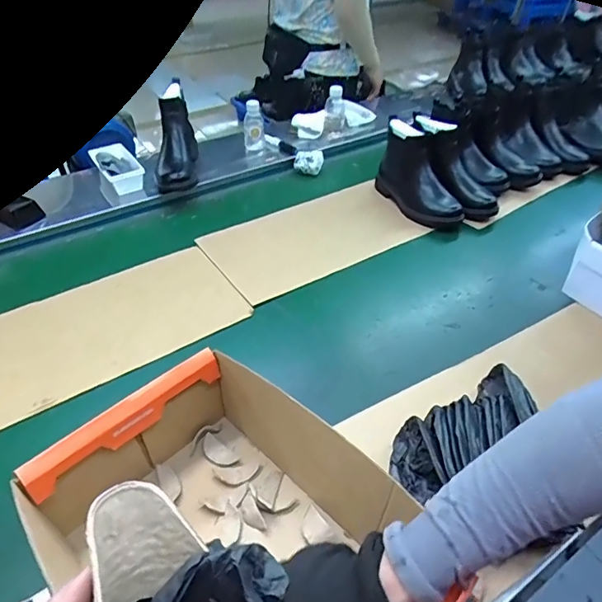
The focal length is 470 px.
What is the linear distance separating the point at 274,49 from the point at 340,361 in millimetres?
1190

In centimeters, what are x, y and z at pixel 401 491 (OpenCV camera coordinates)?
(7.6, 14.6, 35.5)

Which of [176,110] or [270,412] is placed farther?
[176,110]

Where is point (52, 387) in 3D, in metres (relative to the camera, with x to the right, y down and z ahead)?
(-0.375, 0.130, 0.702)

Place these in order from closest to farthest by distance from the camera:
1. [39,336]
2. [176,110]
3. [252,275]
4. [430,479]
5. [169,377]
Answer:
[169,377], [430,479], [39,336], [252,275], [176,110]

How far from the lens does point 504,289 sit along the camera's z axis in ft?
2.825

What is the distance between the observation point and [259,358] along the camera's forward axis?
2.598 feet

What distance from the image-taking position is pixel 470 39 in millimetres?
1504

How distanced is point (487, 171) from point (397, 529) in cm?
99.9

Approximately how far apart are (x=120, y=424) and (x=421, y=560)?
274mm

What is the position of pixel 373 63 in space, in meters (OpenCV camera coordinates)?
(0.230, -0.759, 1.484)

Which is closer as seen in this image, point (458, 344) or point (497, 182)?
point (458, 344)

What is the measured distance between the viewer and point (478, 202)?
1020 millimetres

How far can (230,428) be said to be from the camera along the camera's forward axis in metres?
0.518

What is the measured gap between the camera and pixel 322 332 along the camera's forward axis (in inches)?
32.13

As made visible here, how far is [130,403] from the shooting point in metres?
0.425

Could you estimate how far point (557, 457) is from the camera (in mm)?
278

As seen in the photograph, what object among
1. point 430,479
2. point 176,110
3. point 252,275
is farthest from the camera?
point 176,110

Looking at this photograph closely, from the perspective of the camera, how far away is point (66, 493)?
405mm

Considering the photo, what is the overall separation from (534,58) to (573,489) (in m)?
1.641

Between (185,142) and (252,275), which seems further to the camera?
(185,142)

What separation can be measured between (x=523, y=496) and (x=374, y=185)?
35.93 inches

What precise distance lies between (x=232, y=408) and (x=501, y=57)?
155.4 cm
